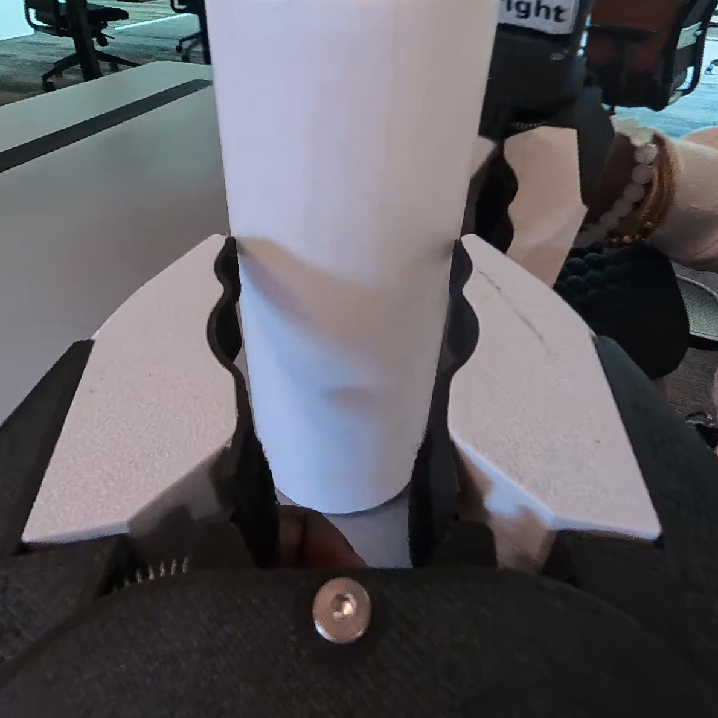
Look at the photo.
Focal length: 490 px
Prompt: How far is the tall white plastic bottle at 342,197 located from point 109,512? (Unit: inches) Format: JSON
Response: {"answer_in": 2.9}

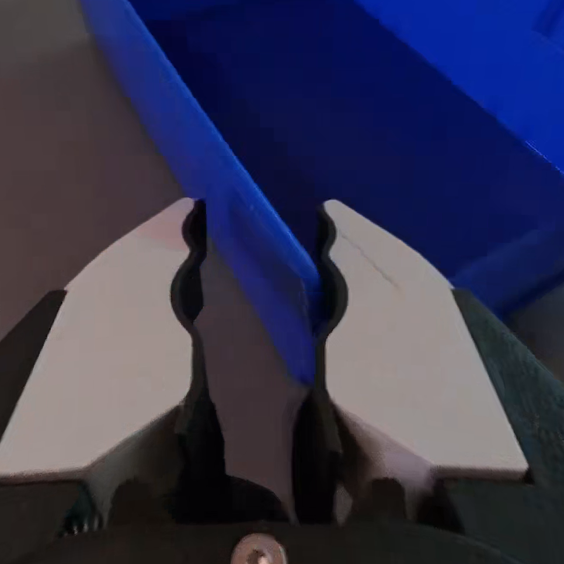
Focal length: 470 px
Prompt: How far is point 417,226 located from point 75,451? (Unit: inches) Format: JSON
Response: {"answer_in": 7.8}

